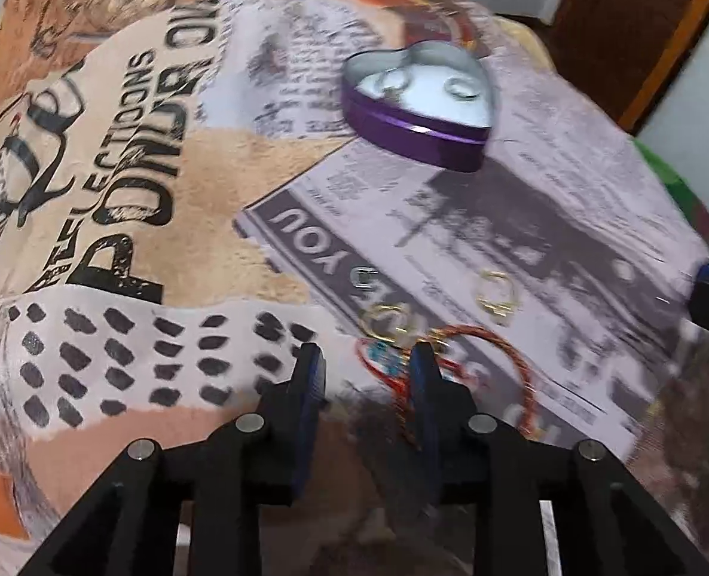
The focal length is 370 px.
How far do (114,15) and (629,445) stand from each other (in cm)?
60.1

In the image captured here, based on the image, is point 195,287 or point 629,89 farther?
point 629,89

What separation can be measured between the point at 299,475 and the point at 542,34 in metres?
2.335

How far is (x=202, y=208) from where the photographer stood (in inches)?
6.25

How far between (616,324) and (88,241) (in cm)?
24.1

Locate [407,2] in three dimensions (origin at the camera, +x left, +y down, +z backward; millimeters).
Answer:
(-70, -396, -394)

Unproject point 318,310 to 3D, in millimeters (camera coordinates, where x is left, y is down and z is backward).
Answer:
(15, 9, -150)

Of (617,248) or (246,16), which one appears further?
(246,16)

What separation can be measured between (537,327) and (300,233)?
117 millimetres

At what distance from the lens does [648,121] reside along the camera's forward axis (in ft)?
2.669

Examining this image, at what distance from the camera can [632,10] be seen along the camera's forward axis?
95.1 centimetres

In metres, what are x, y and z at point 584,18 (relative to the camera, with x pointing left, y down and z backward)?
(-1.189, -1.376, -1.228)

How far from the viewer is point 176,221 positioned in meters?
0.145

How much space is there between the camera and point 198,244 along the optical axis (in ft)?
0.489

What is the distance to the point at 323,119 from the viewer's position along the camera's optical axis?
214mm

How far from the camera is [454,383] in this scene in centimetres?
9.8

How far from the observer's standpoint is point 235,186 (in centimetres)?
17.8

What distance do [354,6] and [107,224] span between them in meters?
0.283

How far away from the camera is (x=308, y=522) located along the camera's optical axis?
87mm

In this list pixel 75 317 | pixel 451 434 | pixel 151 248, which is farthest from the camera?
pixel 151 248

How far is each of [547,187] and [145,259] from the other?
21.6cm

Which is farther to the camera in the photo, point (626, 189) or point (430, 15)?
point (430, 15)

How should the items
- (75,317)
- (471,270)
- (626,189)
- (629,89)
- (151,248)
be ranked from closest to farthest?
(75,317) < (151,248) < (471,270) < (626,189) < (629,89)
